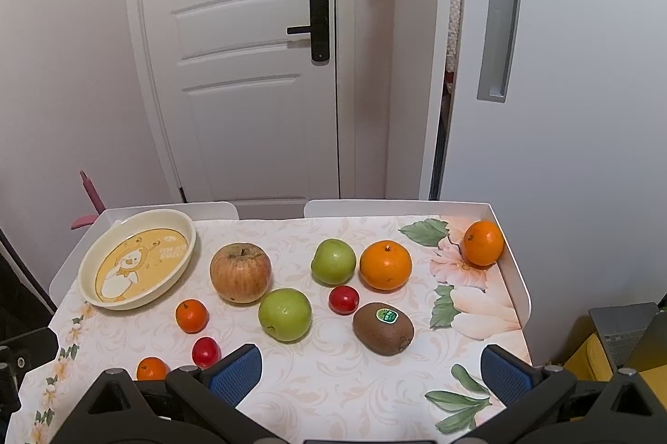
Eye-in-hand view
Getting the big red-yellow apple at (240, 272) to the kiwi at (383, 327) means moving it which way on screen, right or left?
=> right
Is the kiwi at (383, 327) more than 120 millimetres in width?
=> no
